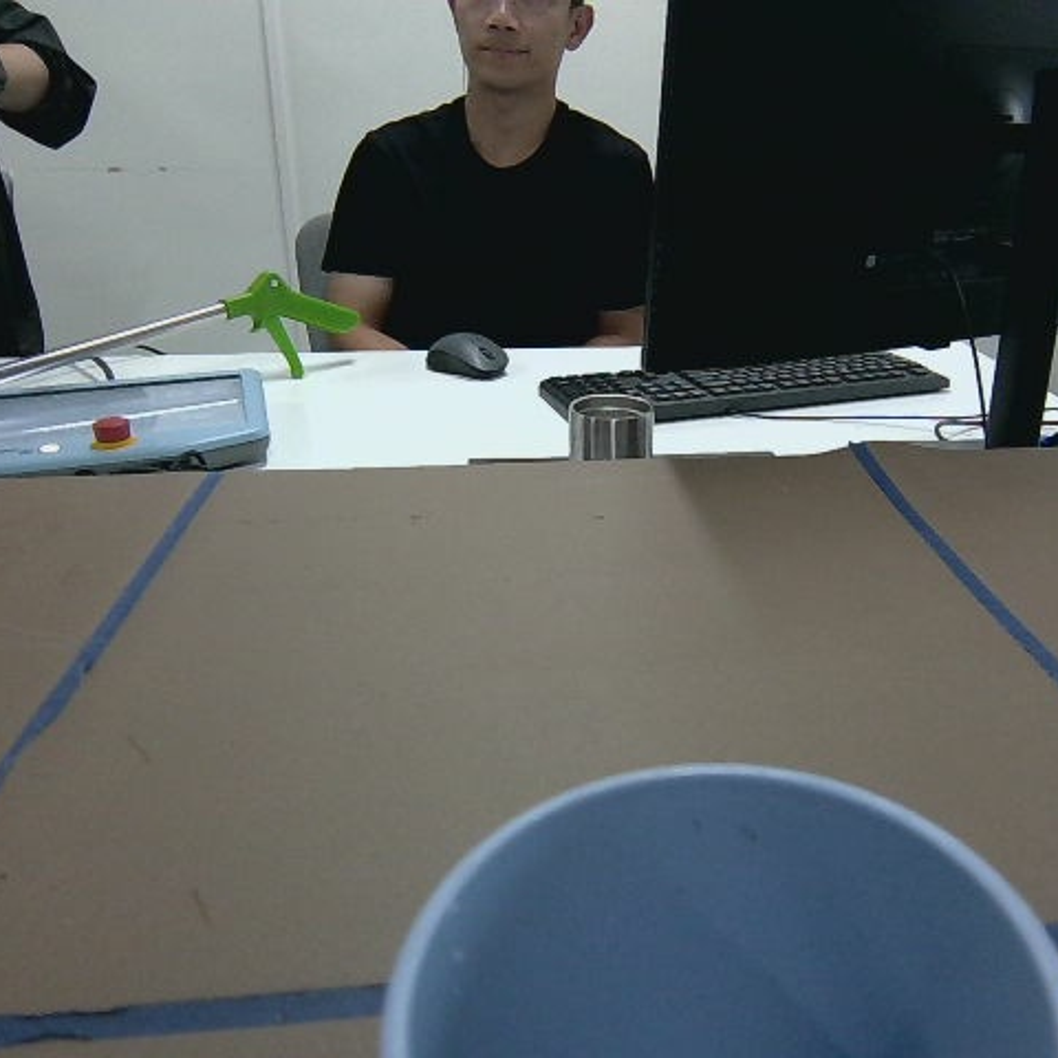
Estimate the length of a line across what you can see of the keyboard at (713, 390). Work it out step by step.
Actual span: about 45.1 cm
Opposite edges: (548, 403), (937, 373)
Span in the image = sqrt((937 - 548)^2 + (403 - 373)^2) = 390 px
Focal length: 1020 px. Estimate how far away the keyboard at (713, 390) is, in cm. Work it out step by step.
Depth = focal length * actual span / span in the image = 1020 * 45.1 / 390 = 118.0 cm
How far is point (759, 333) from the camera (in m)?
0.732
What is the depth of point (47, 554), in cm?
51.3
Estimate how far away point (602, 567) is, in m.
0.508
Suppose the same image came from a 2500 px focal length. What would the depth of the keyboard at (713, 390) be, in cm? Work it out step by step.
Depth = focal length * actual span / span in the image = 2500 * 45.1 / 390 = 289.1 cm
